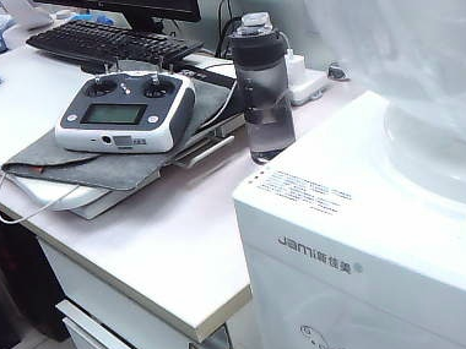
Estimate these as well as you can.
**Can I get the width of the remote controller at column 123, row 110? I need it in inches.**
Somewhere near 6.9 inches.

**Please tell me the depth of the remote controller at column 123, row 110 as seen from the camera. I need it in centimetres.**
Roughly 76.4 centimetres.

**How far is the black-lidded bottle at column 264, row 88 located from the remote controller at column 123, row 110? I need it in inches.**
About 7.7 inches, straight-line.

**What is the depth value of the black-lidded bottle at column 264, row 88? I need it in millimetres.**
It's 755 millimetres away.

